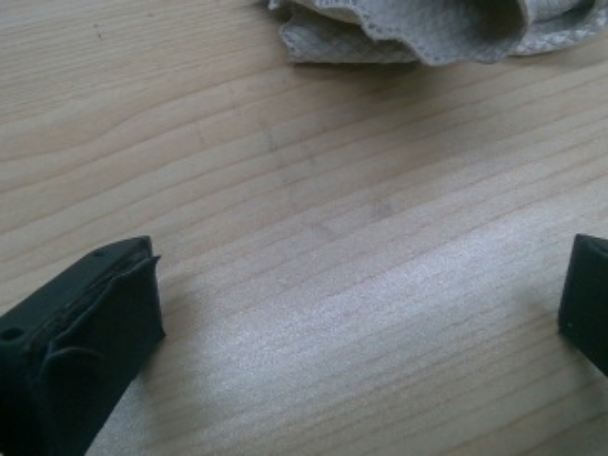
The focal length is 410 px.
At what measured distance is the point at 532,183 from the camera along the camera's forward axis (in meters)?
0.114

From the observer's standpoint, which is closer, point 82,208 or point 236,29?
point 82,208

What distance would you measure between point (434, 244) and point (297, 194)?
0.039m

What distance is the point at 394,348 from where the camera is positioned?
0.096 metres

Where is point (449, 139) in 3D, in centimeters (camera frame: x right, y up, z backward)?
(4.3, 2.6, -12.2)

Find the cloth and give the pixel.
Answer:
[445, 29]

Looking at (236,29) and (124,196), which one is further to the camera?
(236,29)

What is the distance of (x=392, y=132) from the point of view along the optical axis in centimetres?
12.3

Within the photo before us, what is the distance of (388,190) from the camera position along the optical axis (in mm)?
115

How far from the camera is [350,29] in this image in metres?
0.130

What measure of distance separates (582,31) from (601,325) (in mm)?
109

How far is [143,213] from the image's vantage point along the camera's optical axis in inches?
4.50

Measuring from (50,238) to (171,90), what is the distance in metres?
0.058

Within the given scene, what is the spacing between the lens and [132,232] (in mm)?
112

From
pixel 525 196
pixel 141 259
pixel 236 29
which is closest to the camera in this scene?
pixel 141 259

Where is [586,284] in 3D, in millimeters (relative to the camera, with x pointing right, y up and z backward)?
(55, -11, -78)

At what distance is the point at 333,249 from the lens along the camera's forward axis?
108mm
